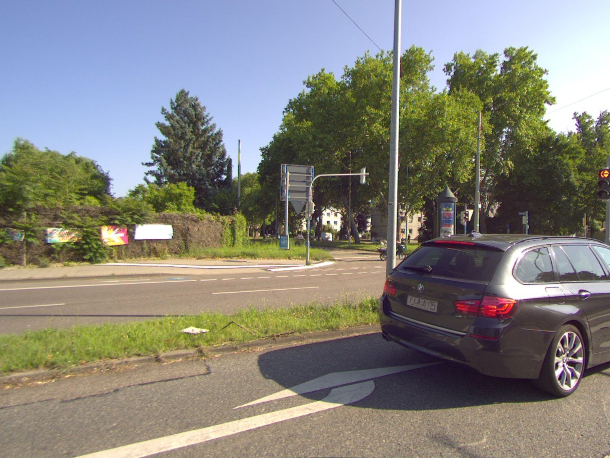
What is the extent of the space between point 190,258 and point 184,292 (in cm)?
1002

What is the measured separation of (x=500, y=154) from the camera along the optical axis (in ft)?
146

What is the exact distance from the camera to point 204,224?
893 inches

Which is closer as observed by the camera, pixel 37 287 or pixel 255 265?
pixel 37 287

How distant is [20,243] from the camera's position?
15.2 meters

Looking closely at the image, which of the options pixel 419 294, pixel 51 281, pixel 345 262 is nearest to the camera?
pixel 419 294

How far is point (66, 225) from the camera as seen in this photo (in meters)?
16.1

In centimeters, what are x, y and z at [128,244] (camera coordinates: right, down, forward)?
(-826, 69, 1830)

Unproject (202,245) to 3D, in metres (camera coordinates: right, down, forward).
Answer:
(-5.65, 0.92, 21.37)

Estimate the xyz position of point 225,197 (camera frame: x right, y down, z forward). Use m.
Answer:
(-6.76, -2.56, 32.95)

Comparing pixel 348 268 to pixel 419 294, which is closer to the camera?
pixel 419 294

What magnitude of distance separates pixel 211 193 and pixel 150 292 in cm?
2630

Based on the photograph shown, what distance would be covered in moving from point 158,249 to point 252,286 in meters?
11.4

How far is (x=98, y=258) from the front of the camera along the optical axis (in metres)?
16.9

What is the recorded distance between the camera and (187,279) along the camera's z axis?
1146 centimetres

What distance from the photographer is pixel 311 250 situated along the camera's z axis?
77.7ft

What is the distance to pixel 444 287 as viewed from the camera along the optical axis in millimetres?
3403

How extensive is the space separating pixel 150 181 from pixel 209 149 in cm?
784

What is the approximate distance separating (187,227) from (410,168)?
41.8 m

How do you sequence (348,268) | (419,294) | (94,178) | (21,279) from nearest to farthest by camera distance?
(419,294), (21,279), (348,268), (94,178)

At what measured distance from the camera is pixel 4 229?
48.5ft

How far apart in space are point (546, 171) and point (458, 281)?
50811 millimetres
